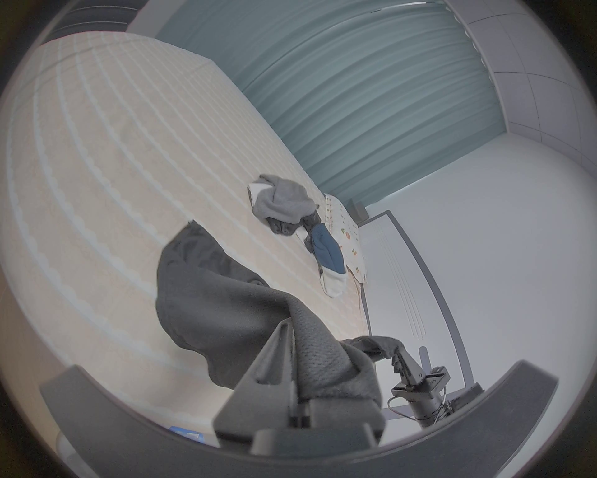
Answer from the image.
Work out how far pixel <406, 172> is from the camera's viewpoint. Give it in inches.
55.9 in or so.
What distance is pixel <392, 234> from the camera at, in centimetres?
Roughly 116.3 cm from the viewpoint.
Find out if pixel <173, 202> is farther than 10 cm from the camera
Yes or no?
yes
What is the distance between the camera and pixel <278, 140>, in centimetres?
About 105.1 cm.
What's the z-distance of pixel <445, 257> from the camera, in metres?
The depth is 0.764 m.
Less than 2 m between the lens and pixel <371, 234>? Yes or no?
yes
